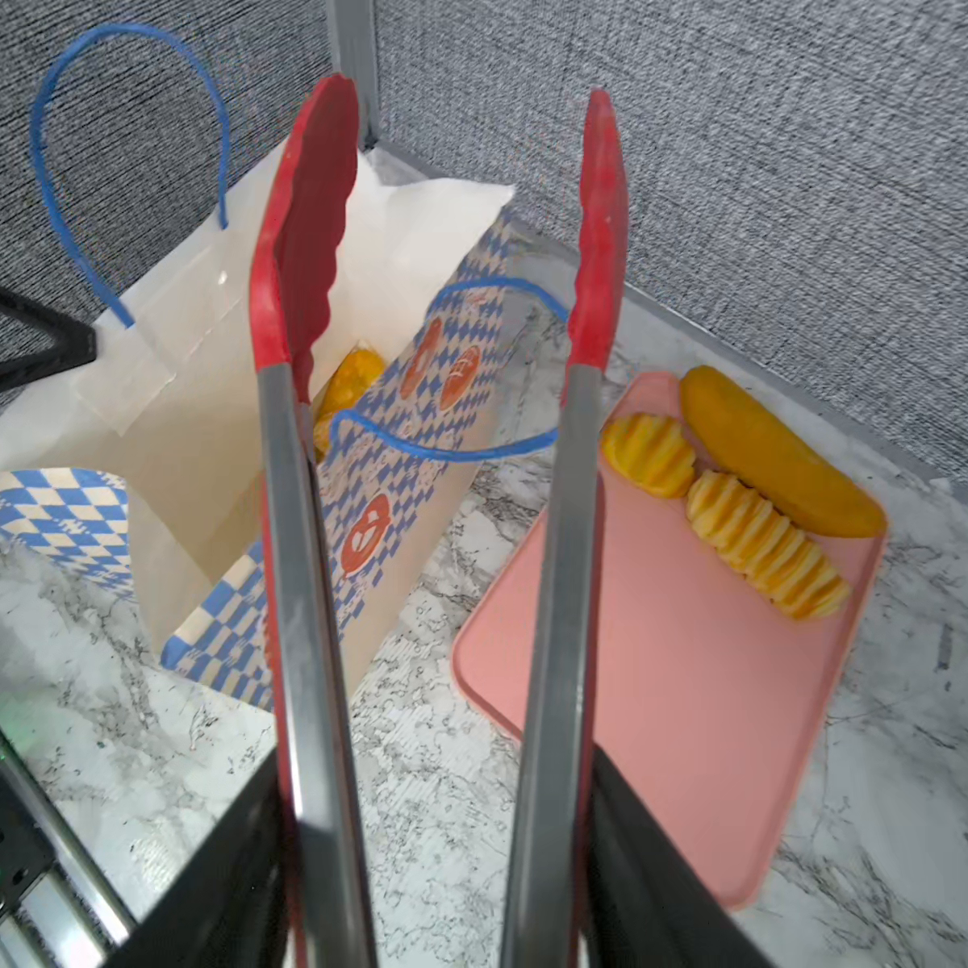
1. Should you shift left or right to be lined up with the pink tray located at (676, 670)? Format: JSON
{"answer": "right"}
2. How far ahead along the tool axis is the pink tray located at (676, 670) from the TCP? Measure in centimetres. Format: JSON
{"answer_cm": 27.0}
